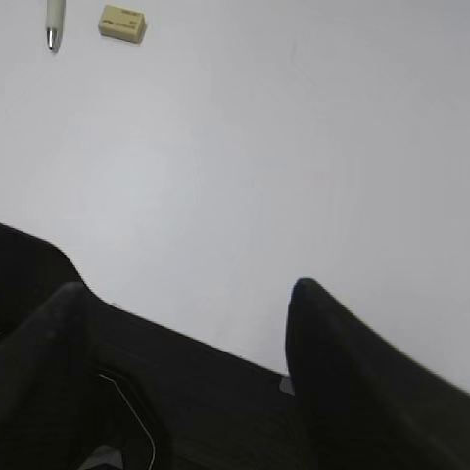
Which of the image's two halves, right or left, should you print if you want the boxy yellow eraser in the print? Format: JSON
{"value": "left"}
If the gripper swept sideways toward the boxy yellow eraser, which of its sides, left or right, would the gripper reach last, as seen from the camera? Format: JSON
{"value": "left"}
